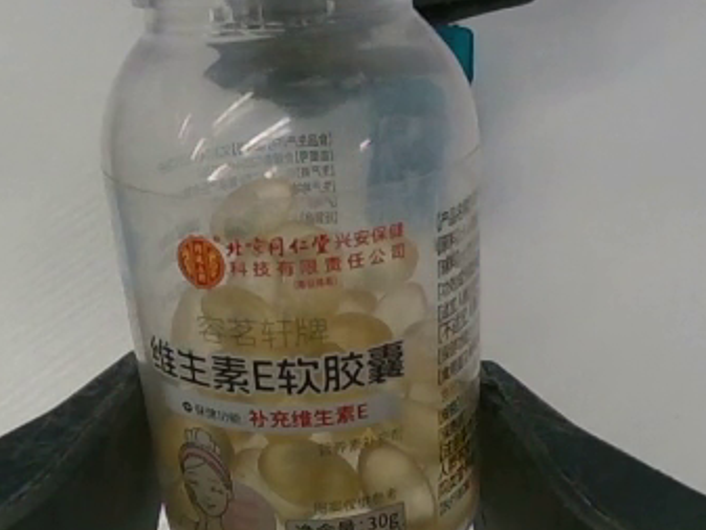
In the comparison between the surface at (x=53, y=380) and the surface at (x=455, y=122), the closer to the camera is the surface at (x=455, y=122).
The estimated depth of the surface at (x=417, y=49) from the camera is 10.3 cm.
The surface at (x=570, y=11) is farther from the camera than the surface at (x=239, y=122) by 27.9 cm.
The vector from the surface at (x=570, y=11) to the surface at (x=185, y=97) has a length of 31.6 cm.
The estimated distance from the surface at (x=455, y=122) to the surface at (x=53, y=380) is 26.6 cm.
